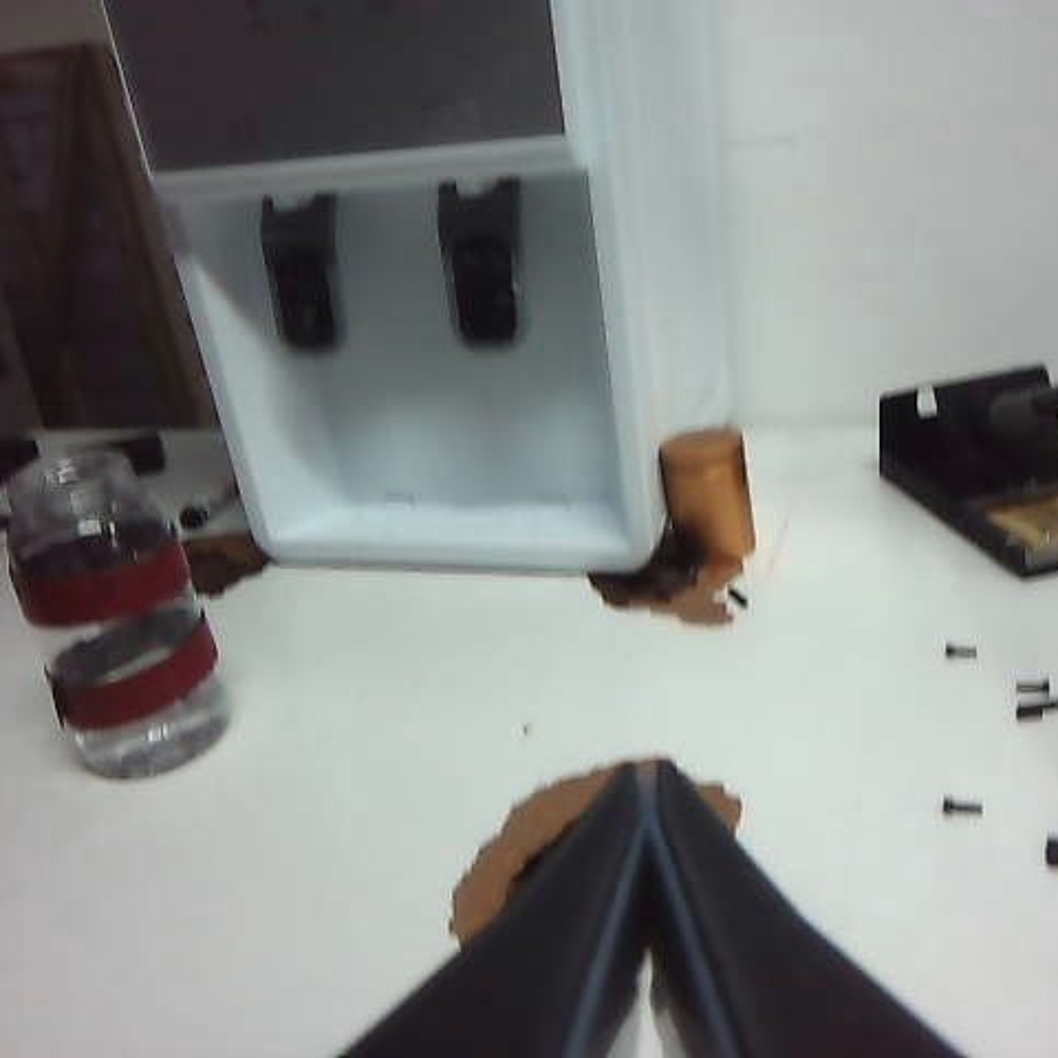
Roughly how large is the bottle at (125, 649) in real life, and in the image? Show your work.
Real size ≈ 13.6 cm
Endpoints: (61, 456), (166, 770)
Size in the image = √((166 - 61)² + (770 - 456)²) = 331 px
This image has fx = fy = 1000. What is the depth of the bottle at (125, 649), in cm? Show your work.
Depth = focal length · real size / size in the image = 1000 · 13.6 / 331 = 41.1 cm
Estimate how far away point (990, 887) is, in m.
0.337
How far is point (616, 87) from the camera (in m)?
0.465
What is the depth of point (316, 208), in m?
0.515
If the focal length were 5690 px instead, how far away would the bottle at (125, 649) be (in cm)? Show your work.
Depth = focal length · real size / size in the image = 5690 · 13.6 / 331 = 233.8 cm
